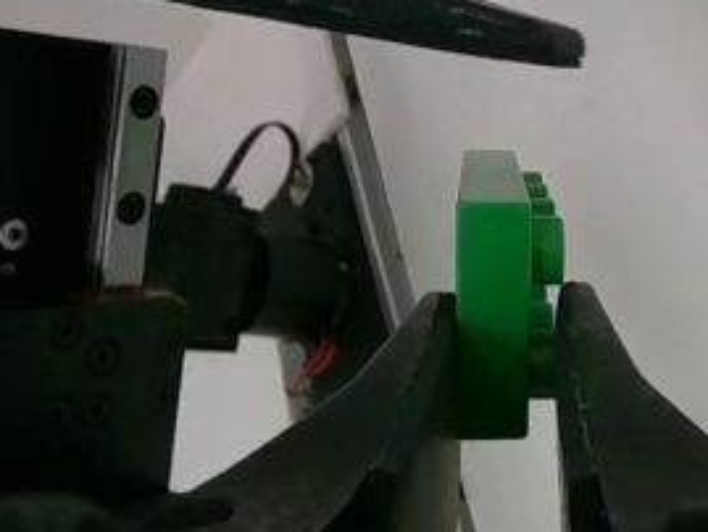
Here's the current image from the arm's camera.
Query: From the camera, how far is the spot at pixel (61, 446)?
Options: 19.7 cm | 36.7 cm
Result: 19.7 cm
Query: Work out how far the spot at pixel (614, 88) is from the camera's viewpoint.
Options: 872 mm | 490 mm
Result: 490 mm
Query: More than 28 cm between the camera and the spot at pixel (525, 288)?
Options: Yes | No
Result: No
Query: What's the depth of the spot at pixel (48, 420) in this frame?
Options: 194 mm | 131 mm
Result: 194 mm
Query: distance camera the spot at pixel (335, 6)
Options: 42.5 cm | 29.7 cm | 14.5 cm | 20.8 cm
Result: 14.5 cm
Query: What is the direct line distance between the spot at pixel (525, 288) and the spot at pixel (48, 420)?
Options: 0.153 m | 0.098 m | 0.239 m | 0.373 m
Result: 0.098 m
